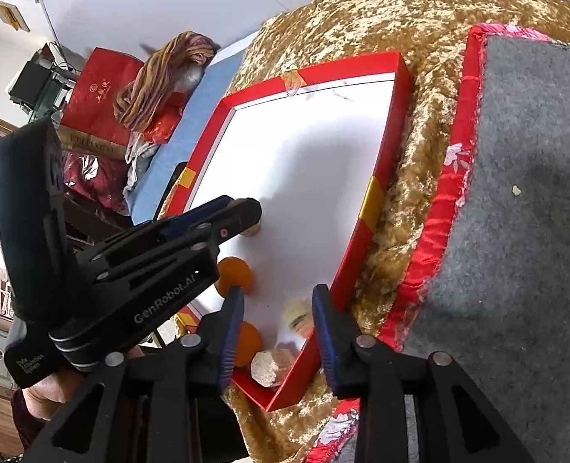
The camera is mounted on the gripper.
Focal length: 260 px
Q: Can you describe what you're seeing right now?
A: I see a shallow red-edged box with a white inside, holding orange round items and pale chunky pieces, resting on shiny gold fabric beside a grey mat with a red border, with black grippers in front.
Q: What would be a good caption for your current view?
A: Black grippers reach over a red-rimmed box on gold fabric.
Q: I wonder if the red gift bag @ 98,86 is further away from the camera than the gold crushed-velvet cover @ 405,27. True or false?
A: True.
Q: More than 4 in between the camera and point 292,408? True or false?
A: True.
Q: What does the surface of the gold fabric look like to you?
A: It has a shiny, crinkled, crushed-velvet texture.
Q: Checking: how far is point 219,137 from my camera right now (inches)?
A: 13.2
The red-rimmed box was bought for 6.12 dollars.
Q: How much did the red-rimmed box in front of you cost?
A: The red-rimmed box cost 6.12 dollars.
